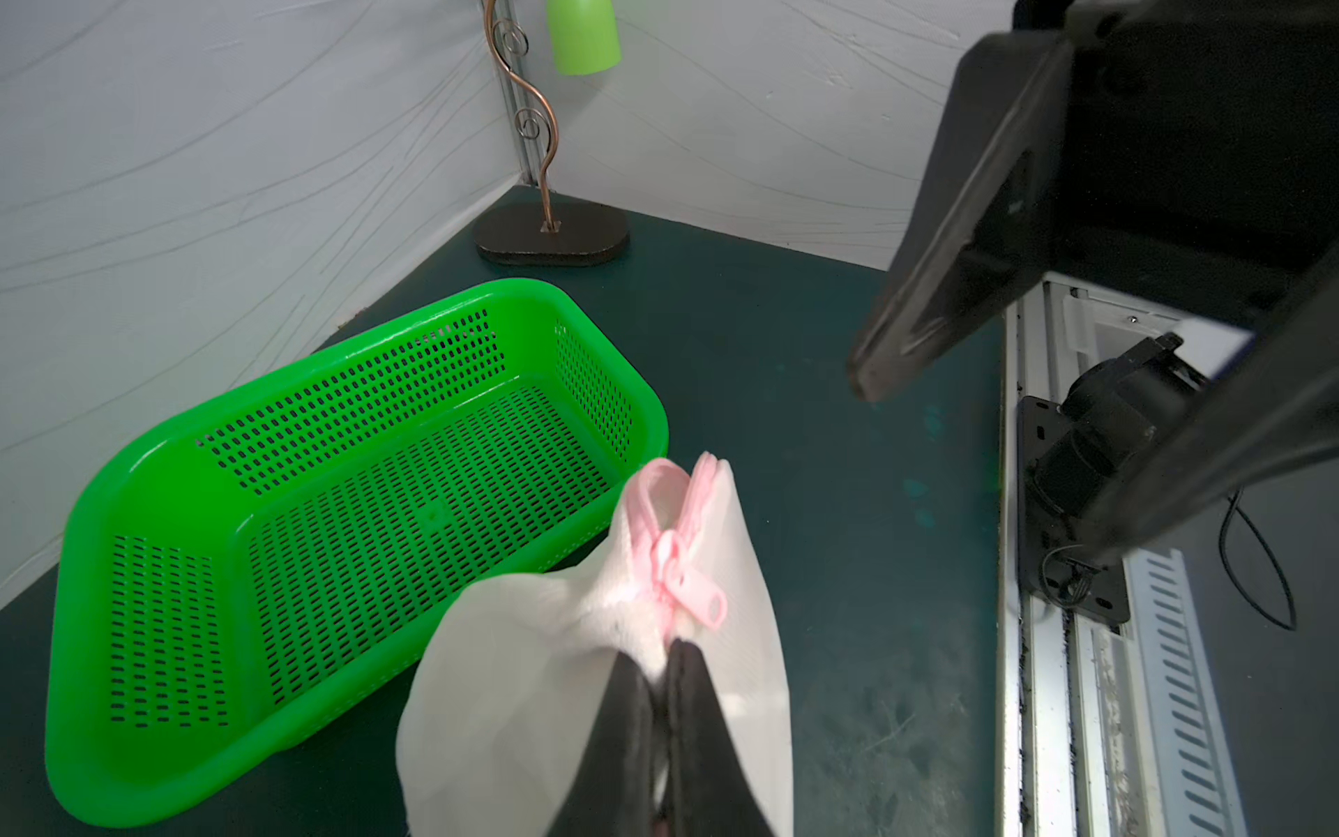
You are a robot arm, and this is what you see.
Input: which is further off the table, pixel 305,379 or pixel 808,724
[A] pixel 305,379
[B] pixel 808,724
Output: [A]
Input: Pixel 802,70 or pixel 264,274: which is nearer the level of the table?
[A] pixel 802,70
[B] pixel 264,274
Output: [B]
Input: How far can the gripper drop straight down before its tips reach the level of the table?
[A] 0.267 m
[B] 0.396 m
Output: [A]
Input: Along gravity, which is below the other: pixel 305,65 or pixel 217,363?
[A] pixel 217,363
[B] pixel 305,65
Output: [A]
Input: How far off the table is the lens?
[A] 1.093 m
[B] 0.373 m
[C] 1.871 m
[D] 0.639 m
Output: [B]
